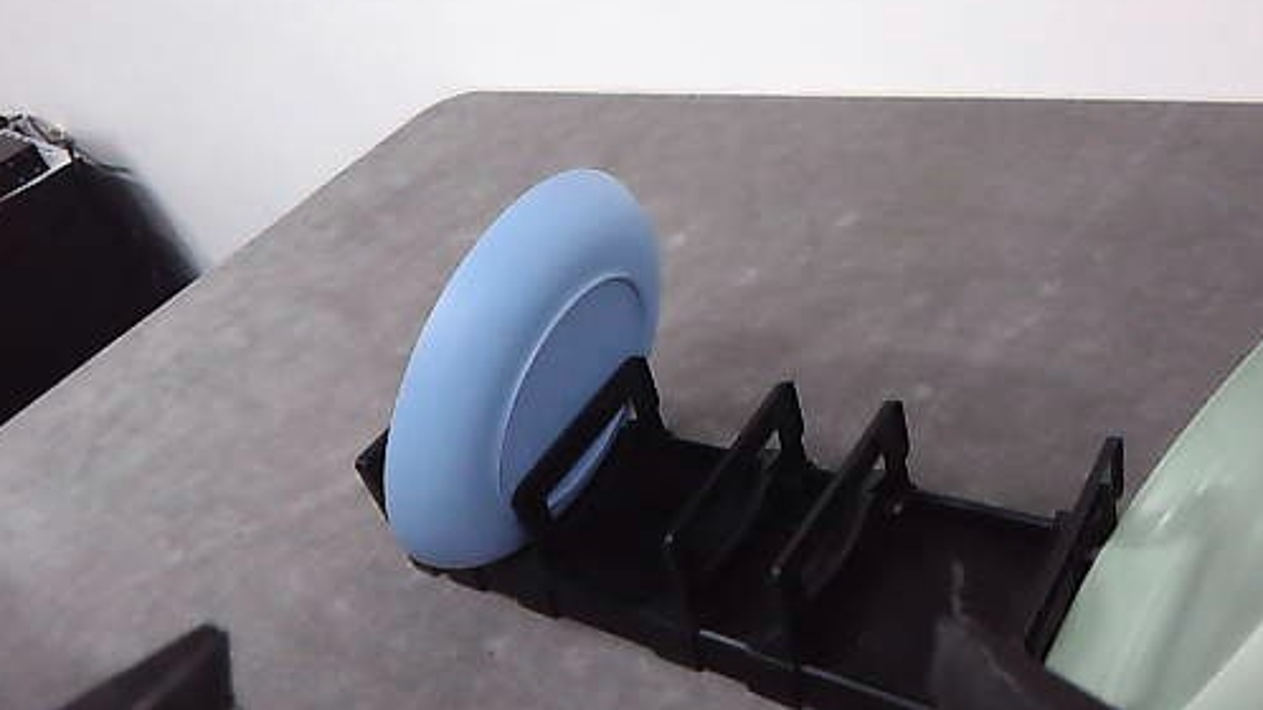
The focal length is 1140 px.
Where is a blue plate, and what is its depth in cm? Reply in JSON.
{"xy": [549, 300], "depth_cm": 47.2}
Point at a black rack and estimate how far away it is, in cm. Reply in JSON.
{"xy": [802, 579], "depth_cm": 45.5}
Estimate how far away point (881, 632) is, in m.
0.474
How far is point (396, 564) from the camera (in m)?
0.619
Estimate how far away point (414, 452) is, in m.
0.460
